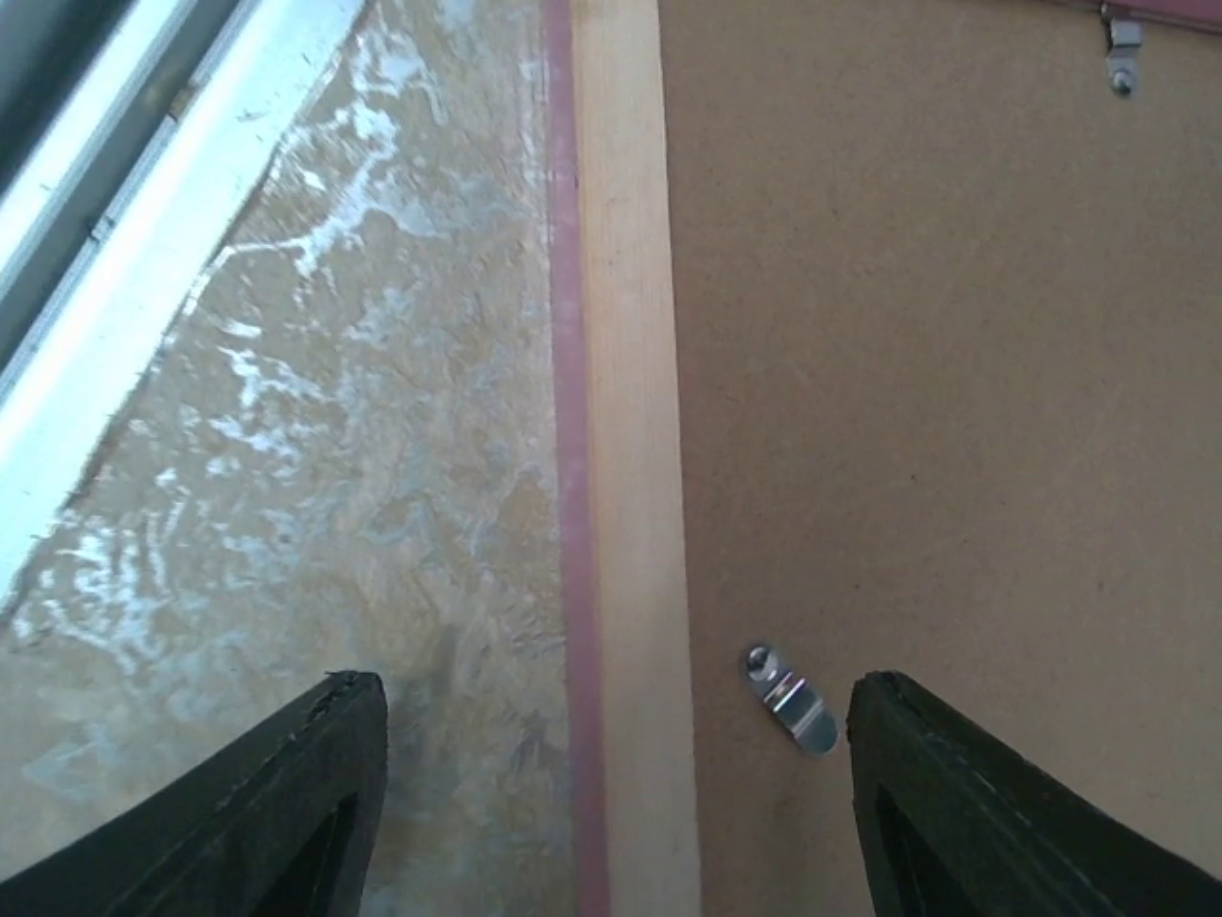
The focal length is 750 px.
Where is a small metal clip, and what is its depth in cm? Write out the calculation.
Position in the image: (778, 686)
Endpoints: (749, 650), (832, 747)
Size in pixels = √((832 - 749)² + (747 - 650)²) = 128 px
Real size ≈ 2.4 cm
Depth = focal length · real size / size in pixels = 750 · 2.4 / 128 = 14.1 cm
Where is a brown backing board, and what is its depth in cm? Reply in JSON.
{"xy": [948, 266], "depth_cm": 15.2}
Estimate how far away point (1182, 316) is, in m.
0.17
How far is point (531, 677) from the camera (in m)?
0.13
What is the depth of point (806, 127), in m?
0.14
